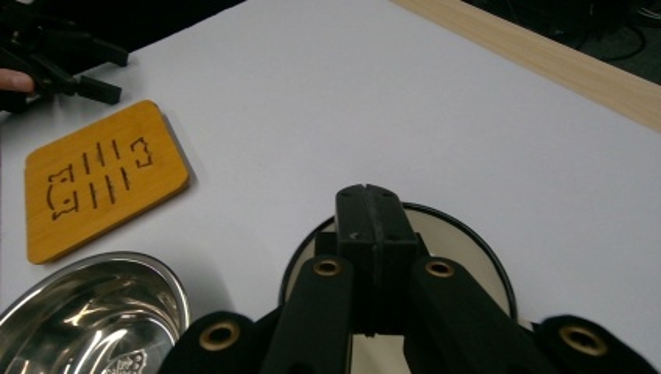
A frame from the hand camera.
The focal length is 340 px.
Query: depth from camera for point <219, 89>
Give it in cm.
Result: roughly 39.6 cm
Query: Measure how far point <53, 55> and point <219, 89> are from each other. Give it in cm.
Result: roughly 20.1 cm
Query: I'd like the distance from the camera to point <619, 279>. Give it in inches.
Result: roughly 8.3 in
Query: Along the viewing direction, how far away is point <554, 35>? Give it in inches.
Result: roughly 57.6 in
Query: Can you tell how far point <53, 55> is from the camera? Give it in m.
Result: roughly 0.397 m
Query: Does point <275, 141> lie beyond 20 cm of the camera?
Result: yes
